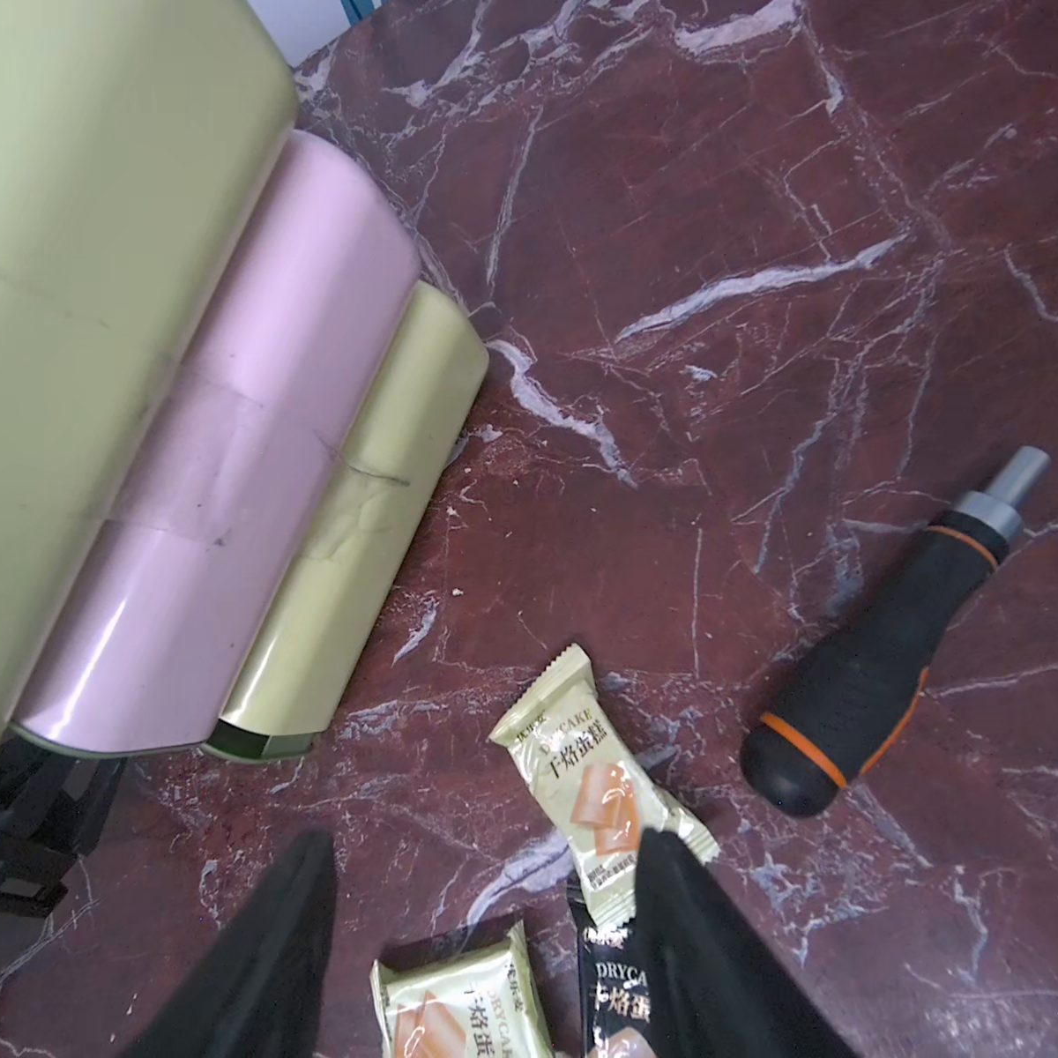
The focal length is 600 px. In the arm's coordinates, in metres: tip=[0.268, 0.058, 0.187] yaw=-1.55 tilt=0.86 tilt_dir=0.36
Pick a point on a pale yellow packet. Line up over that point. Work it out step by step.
Pale yellow packet: at (598, 795)
Where the gripper would land: (626, 792)
Error right in the image ≈ -0.011 m
Error up in the image ≈ -0.002 m
Image right, in the arm's axes = (cos(yaw), sin(yaw)) = (cos(-1.55), sin(-1.55)) = (0.021, -1.000)
Image up, in the arm's axes = (-sin(yaw), cos(yaw)) = (1.000, 0.021)
Move = error right · image right + error up · image up = -0.011 · (0.021, -1.000) + (-0.002) · (1.000, 0.021) = (-0.002, 0.011) m
Target = tip + move = (0.268, 0.058) + (-0.002, 0.011) = (0.266, 0.069) m
Distance to move = √((-0.002)² + 0.011²) = 0.011 m
Lined up already (within 0.02 m)? 0.011 < 0.02, so yes
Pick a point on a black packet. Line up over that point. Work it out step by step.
Black packet: at (615, 1008)
Where the gripper would land: (626, 792)
Error right in the image ≈ -0.009 m
Error up in the image ≈ -0.070 m
Image right, in the arm's axes = (cos(yaw), sin(yaw)) = (cos(-1.55), sin(-1.55)) = (0.021, -1.000)
Image up, in the arm's axes = (-sin(yaw), cos(yaw)) = (1.000, 0.021)
Move = error right · image right + error up · image up = -0.009 · (0.021, -1.000) + (-0.070) · (1.000, 0.021) = (-0.070, 0.008) m
Target = tip + move = (0.268, 0.058) + (-0.070, 0.008) = (0.198, 0.066) m
Distance to move = √((-0.070)² + 0.008²) = 0.070 m
Lined up already (within 0.02 m)? 0.070 ≥ 0.02, so no
